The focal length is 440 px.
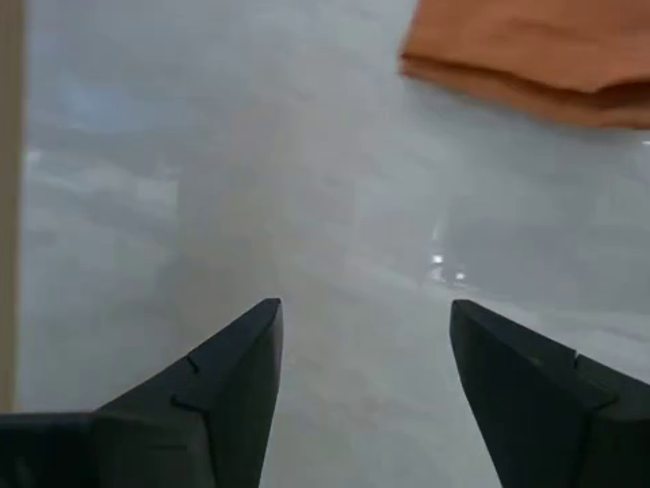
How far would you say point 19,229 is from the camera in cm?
14.5

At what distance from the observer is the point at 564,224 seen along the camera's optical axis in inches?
7.68

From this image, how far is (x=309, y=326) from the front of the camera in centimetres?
26.5

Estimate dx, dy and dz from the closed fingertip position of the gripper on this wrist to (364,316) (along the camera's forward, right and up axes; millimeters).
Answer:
(136, 9, -21)

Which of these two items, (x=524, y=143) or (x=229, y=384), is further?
(x=524, y=143)

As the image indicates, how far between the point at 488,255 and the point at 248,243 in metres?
0.147

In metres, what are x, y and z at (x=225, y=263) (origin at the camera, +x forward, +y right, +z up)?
(0.293, -0.065, -0.013)

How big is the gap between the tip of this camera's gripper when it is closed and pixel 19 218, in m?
0.121

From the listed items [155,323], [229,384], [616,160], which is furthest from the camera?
[155,323]

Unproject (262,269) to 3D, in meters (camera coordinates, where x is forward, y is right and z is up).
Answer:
(0.279, -0.039, -0.016)

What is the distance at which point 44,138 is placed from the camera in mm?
356

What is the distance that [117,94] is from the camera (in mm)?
324

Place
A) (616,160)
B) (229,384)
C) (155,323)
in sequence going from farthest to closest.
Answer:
1. (155,323)
2. (616,160)
3. (229,384)

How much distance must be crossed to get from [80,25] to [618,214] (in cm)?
37.8

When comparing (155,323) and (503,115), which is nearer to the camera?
(503,115)

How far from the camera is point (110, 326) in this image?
0.336 m

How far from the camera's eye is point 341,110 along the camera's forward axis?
0.243 meters

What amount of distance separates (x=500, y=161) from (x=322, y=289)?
0.389 feet

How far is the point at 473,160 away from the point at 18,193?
18.6 centimetres

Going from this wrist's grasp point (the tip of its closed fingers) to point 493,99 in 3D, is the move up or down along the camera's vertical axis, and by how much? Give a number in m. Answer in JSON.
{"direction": "up", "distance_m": 0.084}

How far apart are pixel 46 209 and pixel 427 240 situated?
30.1cm

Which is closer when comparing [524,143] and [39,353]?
[524,143]

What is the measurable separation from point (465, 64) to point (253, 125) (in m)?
0.133

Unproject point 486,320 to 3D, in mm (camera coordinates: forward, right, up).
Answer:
(92, 34, -16)

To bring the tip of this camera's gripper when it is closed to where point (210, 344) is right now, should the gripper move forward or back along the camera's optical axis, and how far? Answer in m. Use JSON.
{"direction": "back", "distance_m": 0.031}

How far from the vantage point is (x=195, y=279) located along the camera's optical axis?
0.304 metres

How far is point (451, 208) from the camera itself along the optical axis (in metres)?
0.218
